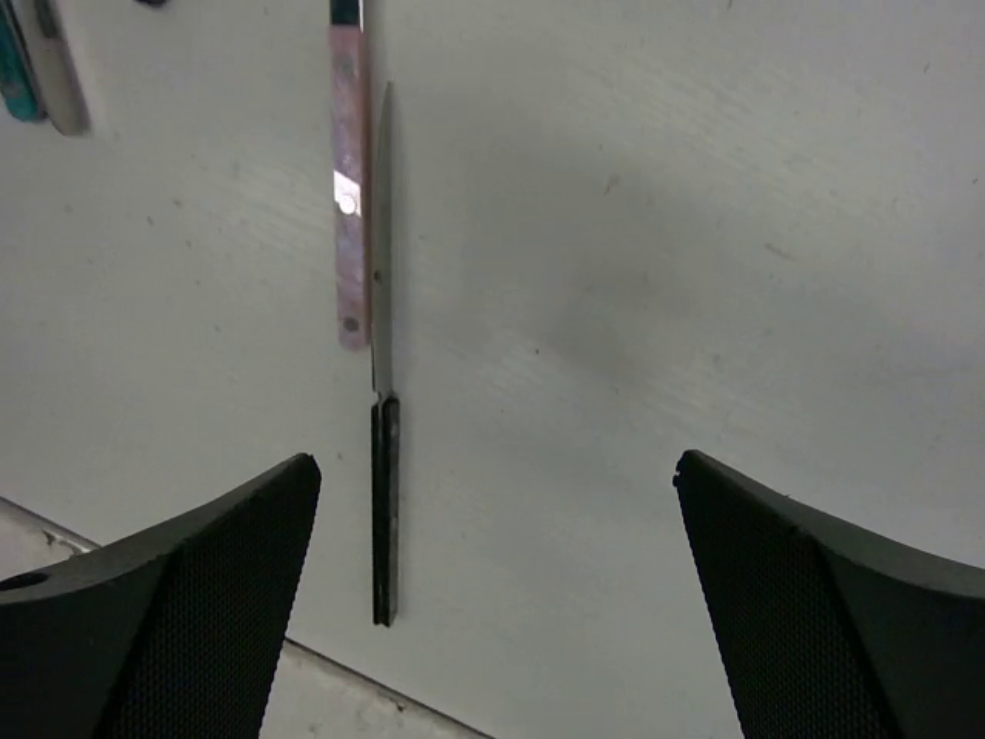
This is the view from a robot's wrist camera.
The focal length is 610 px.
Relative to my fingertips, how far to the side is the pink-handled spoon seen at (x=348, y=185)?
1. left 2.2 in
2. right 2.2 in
1. left 2.2 in

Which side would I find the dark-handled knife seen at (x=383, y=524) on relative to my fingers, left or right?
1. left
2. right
1. left

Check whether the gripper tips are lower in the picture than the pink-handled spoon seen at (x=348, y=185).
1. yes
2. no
1. yes

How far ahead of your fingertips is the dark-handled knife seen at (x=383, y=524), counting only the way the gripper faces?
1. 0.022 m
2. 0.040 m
2. 0.040 m

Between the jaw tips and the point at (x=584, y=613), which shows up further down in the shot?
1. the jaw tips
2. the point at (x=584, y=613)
2. the point at (x=584, y=613)

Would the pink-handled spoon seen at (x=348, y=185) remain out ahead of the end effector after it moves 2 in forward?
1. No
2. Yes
2. Yes

